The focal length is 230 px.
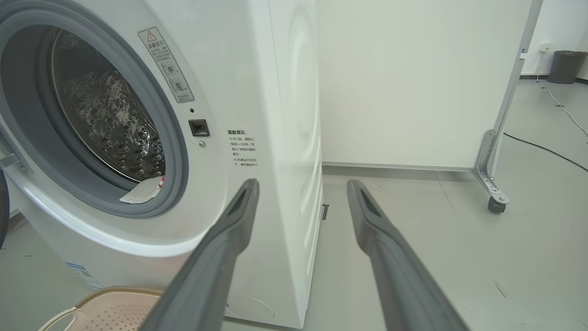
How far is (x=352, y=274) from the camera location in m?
0.61

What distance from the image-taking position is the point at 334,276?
1.991ft

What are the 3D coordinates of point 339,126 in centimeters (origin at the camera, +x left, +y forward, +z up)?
(-18.5, 87.2, 20.9)

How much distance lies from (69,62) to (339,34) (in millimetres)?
695

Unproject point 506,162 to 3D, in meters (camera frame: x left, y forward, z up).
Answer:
(-1.001, 1.008, 0.084)

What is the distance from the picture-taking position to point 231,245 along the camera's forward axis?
77 mm

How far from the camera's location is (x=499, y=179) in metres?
0.91

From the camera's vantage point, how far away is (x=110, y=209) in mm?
405

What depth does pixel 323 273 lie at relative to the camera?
2.032 feet

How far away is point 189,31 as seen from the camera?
20.8 centimetres

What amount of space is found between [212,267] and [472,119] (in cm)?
98.2

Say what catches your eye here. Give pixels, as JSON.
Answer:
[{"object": "dark bin", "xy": [567, 65]}]

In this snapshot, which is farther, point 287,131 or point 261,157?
point 287,131

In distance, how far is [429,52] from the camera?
0.69 metres

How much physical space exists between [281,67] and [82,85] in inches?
19.98

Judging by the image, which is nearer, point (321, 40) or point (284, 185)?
point (284, 185)

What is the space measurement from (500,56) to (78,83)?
1120 millimetres

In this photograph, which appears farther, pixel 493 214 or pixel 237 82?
pixel 493 214
